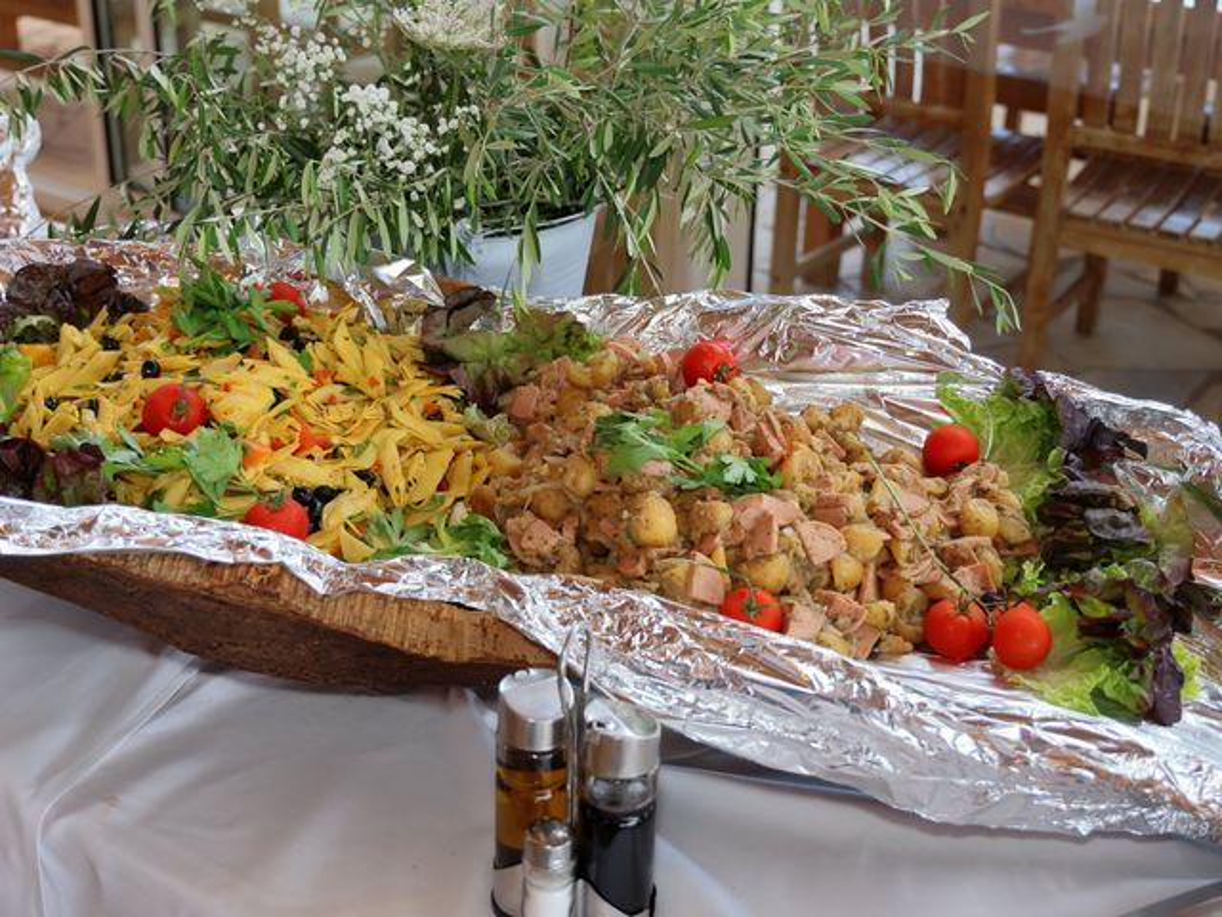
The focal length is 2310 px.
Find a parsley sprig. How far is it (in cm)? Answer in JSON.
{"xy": [678, 451], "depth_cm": 141.6}
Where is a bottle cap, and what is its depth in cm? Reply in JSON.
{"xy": [529, 711], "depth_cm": 116.5}
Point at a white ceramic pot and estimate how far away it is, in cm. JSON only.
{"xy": [550, 260], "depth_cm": 172.1}
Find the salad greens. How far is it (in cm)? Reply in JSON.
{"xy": [1091, 554], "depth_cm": 139.7}
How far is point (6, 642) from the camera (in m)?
1.431
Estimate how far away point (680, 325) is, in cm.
166.8
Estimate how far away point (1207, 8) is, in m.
2.082
